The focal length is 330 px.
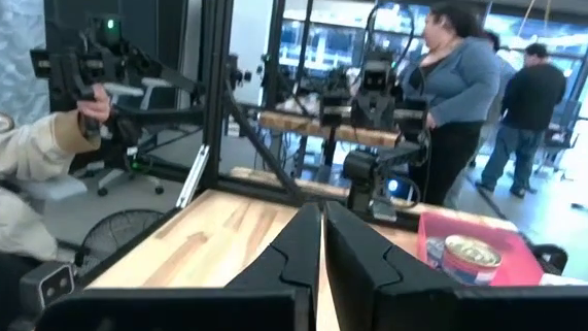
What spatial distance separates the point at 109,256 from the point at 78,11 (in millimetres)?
2586

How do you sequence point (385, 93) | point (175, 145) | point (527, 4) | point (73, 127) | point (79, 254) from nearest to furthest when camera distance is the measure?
point (385, 93)
point (73, 127)
point (79, 254)
point (175, 145)
point (527, 4)

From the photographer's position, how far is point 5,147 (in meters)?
0.76

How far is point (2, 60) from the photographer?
197.3cm

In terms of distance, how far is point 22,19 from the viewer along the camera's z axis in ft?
6.69

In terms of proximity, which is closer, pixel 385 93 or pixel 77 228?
pixel 385 93

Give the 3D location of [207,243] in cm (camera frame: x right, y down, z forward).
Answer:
(-15.2, 13.8, 59.2)

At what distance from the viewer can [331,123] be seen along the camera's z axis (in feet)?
2.05

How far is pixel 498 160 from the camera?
3812mm

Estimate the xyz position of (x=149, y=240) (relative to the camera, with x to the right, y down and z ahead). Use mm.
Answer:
(-247, 129, 574)

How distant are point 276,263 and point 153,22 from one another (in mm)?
3661

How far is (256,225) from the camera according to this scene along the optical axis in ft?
2.22

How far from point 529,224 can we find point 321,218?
3776mm

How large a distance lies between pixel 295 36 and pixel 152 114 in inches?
140.33

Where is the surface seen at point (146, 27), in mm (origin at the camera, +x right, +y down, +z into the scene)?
(-1369, -1285, 3097)

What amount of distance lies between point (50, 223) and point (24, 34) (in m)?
1.18

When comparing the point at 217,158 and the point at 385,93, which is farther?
the point at 217,158

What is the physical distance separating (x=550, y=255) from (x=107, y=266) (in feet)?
2.71

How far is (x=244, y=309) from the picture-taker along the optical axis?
0.113 ft

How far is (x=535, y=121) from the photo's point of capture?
139.25 inches

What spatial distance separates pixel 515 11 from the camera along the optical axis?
4079mm

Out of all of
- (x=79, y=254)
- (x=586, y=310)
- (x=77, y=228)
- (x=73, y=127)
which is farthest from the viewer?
(x=77, y=228)

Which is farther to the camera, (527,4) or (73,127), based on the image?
(527,4)
